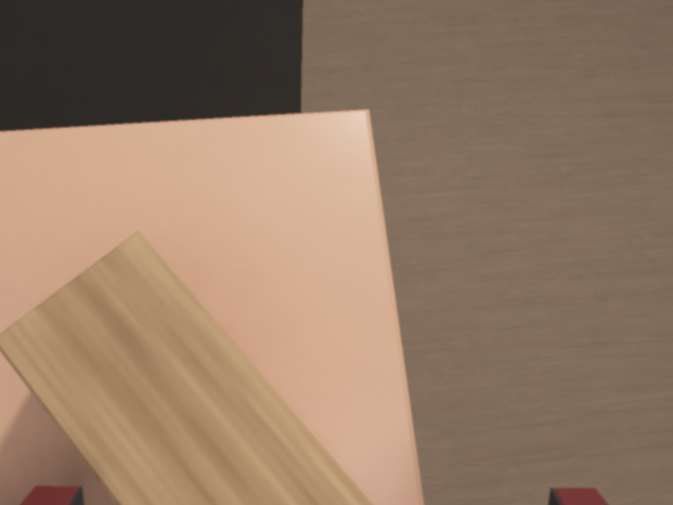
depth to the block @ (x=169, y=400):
16.8 centimeters
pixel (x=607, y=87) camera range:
133.3 centimeters
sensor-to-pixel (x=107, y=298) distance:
17.6 centimeters
